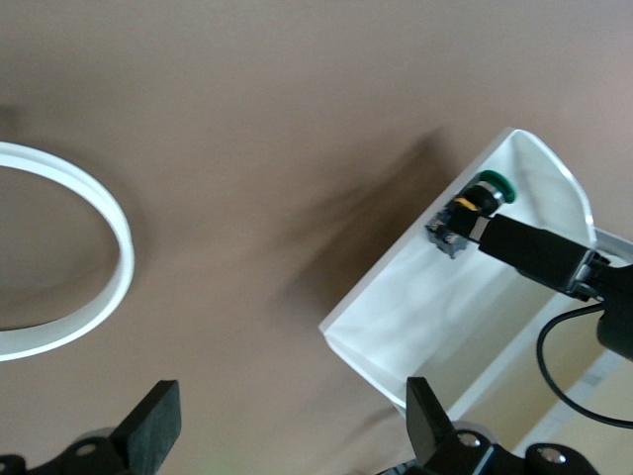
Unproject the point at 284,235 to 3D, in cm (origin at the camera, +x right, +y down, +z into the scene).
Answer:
(-3.4, -0.7, 37.4)

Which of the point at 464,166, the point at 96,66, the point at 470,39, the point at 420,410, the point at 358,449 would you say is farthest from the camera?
the point at 358,449

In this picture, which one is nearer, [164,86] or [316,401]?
[164,86]

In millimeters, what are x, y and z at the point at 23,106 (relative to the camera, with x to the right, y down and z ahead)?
(-185, -84, 237)

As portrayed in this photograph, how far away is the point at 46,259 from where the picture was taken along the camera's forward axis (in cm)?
28.4

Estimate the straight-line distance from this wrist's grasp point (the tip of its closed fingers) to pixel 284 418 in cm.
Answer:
39.7

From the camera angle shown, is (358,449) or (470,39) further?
(358,449)

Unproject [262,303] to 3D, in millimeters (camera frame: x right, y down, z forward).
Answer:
(-60, 64, 403)

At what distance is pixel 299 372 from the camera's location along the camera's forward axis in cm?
48.6

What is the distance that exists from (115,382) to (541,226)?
474 millimetres

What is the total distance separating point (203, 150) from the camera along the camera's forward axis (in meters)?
0.300

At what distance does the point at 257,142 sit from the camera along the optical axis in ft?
1.042

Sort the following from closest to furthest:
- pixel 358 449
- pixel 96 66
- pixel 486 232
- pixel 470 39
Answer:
pixel 96 66
pixel 486 232
pixel 470 39
pixel 358 449

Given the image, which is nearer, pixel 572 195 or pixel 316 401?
pixel 572 195

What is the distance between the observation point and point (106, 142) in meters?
0.267

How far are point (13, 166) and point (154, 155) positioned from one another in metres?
0.085

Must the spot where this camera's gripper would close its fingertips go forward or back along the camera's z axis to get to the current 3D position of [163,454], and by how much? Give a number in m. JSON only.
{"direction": "back", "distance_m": 0.029}

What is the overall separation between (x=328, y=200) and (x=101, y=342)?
9.64 inches

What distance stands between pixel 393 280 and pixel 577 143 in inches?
14.45

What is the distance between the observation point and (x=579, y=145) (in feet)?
1.740

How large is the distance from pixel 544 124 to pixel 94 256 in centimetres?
51.5

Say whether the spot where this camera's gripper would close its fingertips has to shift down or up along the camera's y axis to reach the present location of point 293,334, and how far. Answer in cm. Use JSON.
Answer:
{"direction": "down", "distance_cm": 4.6}

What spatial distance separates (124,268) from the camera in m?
0.299

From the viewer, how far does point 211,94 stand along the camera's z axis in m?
0.283

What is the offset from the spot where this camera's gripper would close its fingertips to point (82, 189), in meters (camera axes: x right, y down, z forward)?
(-0.151, -0.098, 0.095)

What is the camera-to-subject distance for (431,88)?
0.372 metres

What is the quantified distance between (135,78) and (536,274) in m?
0.313
